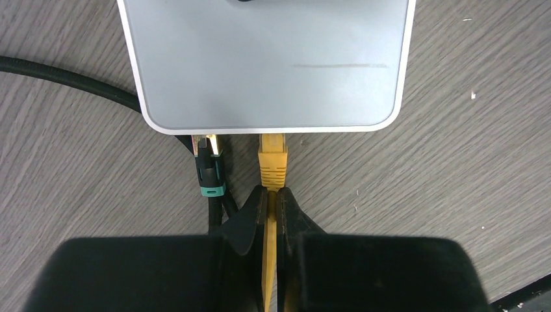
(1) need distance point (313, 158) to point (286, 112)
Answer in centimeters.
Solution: 3.6 cm
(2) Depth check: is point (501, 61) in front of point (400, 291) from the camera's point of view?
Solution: No
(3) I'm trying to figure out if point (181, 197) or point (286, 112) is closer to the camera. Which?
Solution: Point (286, 112)
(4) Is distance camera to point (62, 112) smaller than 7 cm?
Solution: No
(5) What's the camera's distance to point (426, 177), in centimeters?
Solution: 14.5 cm
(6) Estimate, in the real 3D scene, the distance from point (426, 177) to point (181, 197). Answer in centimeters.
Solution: 13.1 cm
